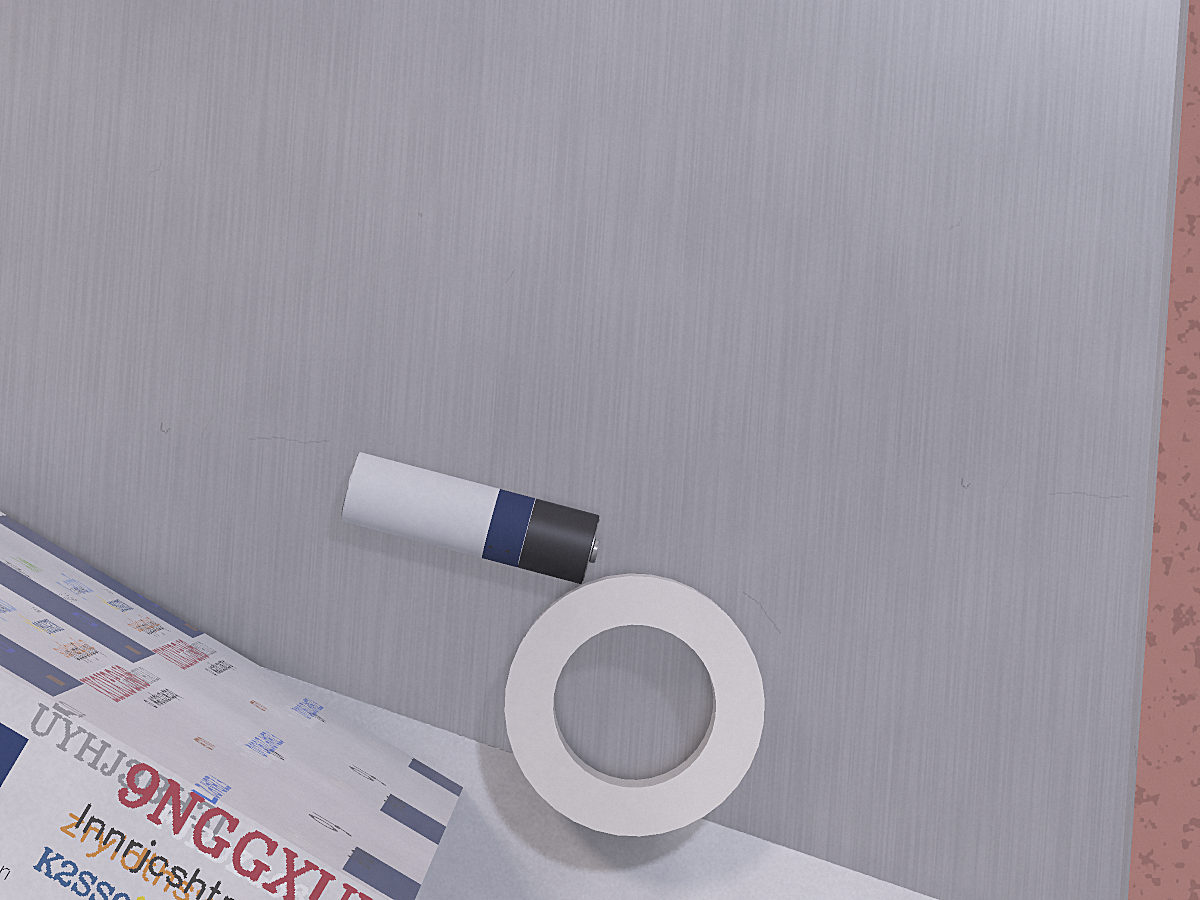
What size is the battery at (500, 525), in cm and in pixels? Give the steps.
Actual size ≈ 5.1 cm
Edge pixels: (348, 486), (597, 551)
Apparent size = √((597 - 348)² + (551 - 486)²) = 257 px
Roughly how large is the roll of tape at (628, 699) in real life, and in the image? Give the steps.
Actual size ≈ 5.1 cm
Edge pixels: (542, 613), (726, 797)
Apparent size = √((726 - 542)² + (797 - 613)²) = 260 px
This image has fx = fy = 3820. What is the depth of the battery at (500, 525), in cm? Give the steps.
Distance from the camera = focal length · actual size / apparent size = 3820 · 5.1 / 257 = 75.8 cm
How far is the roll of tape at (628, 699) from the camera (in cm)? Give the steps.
Distance from the camera = focal length · actual size / apparent size = 3820 · 5.1 / 260 = 74.9 cm
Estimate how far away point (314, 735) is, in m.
0.70
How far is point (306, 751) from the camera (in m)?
0.67
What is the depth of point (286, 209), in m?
0.77
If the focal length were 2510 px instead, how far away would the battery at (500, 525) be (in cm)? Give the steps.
Distance from the camera = focal length · actual size / apparent size = 2510 · 5.1 / 257 = 49.8 cm
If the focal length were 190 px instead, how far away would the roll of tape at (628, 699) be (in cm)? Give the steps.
Distance from the camera = focal length · actual size / apparent size = 190 · 5.1 / 260 = 3.7 cm
